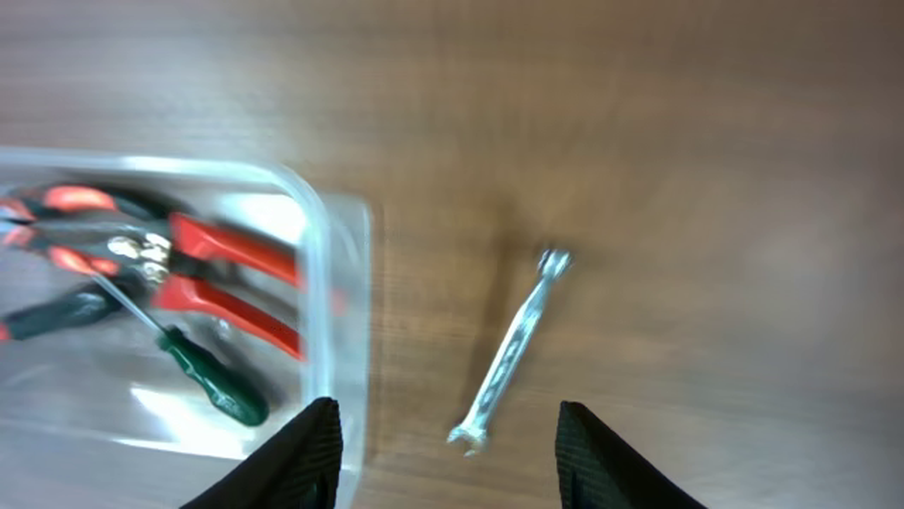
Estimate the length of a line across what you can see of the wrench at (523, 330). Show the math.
True size ≈ 11.7 cm
Edge pixels: (466, 441), (565, 250)
Size in pixels = √((565 − 466)² + (441 − 250)²) = 215 px
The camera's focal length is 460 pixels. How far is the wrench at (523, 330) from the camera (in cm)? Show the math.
Depth = focal length × true size / size in pixels = 460 × 11.7 / 215 = 25.0 cm
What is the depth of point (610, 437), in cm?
7.5
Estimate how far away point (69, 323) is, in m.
0.261
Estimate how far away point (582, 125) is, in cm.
22.6
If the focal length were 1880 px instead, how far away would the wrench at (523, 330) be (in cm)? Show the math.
Depth = focal length × true size / size in pixels = 1880 × 11.7 / 215 = 102.3 cm
